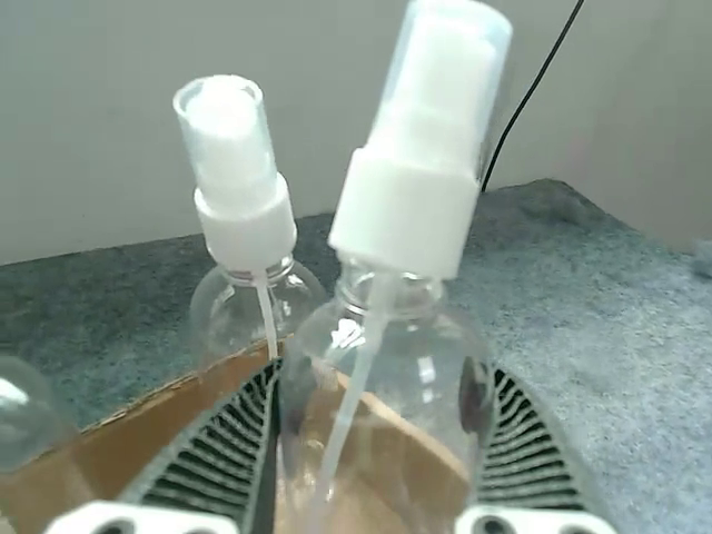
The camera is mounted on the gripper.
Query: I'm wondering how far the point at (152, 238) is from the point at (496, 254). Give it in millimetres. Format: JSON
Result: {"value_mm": 239}
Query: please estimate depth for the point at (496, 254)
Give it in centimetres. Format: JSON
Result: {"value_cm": 35.5}
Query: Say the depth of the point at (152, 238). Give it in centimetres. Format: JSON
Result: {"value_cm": 34.5}
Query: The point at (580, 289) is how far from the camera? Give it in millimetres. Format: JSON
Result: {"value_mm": 322}
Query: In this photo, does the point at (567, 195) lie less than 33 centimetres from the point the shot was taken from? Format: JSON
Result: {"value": false}
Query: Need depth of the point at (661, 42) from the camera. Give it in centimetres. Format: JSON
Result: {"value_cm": 44.4}
